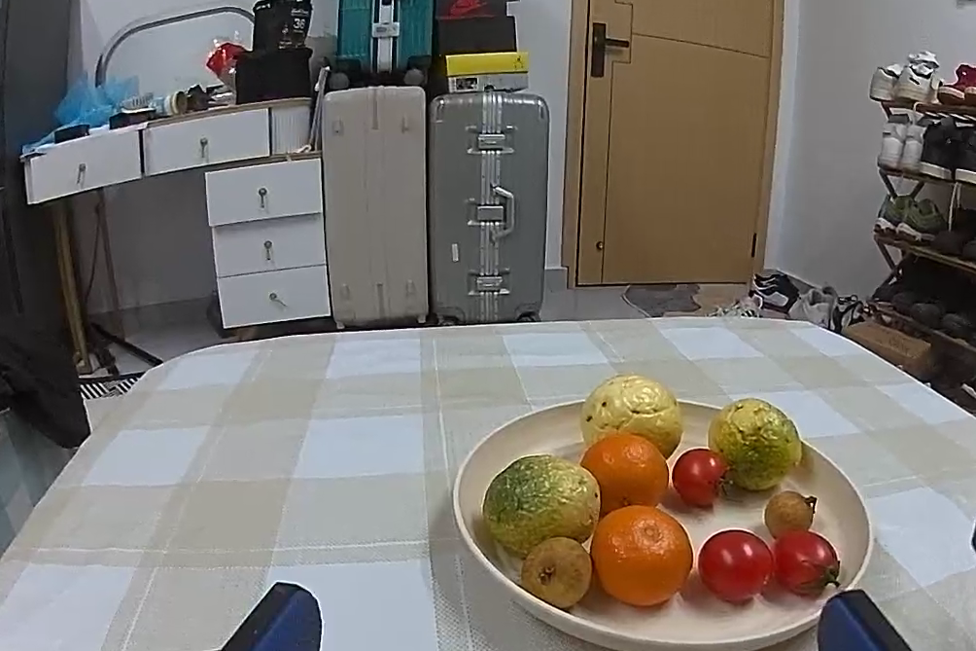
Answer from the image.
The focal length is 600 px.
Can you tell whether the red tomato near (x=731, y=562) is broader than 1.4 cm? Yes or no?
Yes.

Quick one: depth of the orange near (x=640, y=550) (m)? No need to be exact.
0.22 m.

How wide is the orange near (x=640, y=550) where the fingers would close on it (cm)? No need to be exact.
4 cm.

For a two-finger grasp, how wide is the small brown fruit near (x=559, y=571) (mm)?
27 mm.

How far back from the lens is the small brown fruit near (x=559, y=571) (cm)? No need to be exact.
22 cm.

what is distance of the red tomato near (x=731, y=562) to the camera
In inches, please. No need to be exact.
9 in.

